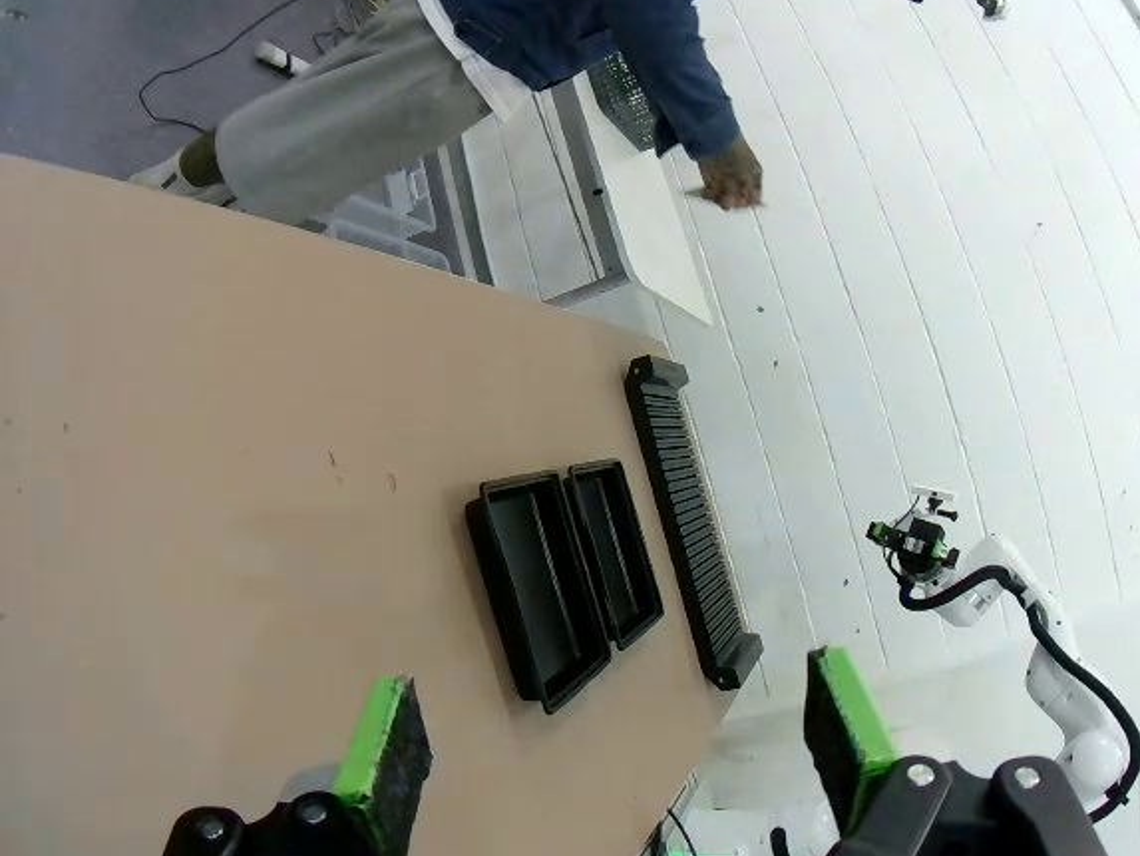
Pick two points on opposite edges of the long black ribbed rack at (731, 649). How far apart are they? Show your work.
Real span ≈ 47.5 cm
Edge pixels: (648, 357), (739, 685)
Span in pixels = √((739 - 648)² + (685 - 357)²) = 340 px
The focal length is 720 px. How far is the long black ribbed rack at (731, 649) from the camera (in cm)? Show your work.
Distance = focal length × real span / span in pixels = 720 × 47.5 / 340 = 100.6 cm
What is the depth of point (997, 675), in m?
1.843
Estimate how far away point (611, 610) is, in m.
0.691
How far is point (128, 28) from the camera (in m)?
1.175
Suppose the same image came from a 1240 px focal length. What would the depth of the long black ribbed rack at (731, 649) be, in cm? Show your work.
Distance = focal length × real span / span in pixels = 1240 × 47.5 / 340 = 173.2 cm
